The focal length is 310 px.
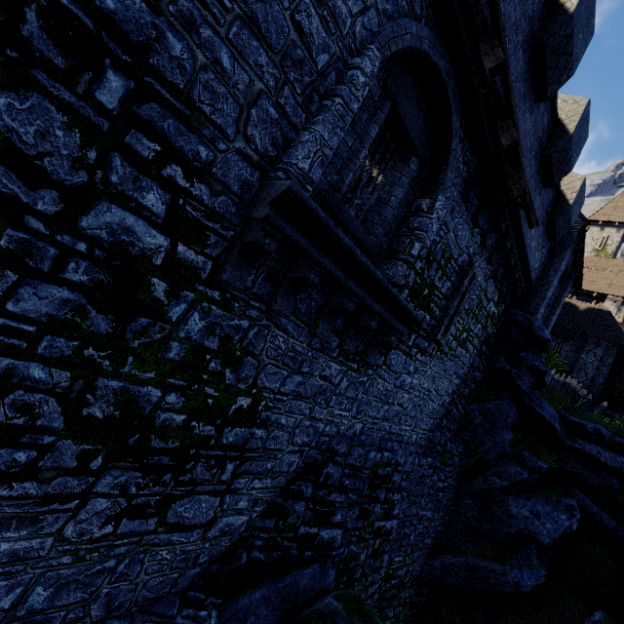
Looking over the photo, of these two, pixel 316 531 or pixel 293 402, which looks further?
pixel 316 531

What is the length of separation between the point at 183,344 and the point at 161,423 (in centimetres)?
106

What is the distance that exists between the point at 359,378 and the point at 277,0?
5937mm

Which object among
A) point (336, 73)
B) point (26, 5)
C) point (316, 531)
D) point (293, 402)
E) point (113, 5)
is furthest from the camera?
point (316, 531)

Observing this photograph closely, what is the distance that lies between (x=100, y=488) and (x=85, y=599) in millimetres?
1637

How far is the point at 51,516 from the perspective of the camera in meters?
3.38

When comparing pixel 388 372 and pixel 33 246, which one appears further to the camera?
pixel 388 372

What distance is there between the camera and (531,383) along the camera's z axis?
1305cm

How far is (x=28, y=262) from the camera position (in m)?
2.65

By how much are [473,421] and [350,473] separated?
24.3 ft

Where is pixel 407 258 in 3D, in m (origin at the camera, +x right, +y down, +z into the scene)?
(1.92, -1.07, 6.29)

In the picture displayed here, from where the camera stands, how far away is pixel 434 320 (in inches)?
322

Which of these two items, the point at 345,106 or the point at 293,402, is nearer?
the point at 345,106

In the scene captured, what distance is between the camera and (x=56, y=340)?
9.64 feet

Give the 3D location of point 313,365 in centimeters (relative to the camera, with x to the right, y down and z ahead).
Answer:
(3, 94, 550)

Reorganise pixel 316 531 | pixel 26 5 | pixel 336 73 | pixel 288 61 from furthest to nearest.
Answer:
pixel 316 531 > pixel 336 73 > pixel 288 61 > pixel 26 5

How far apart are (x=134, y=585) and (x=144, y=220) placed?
16.3 ft

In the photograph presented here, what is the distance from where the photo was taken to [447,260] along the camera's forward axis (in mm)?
7648

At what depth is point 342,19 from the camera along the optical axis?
389 centimetres

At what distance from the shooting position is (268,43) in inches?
133

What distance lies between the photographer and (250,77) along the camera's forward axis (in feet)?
11.1

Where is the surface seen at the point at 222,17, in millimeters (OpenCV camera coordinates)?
(-869, -2873, 3039)

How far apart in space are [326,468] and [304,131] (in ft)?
20.2
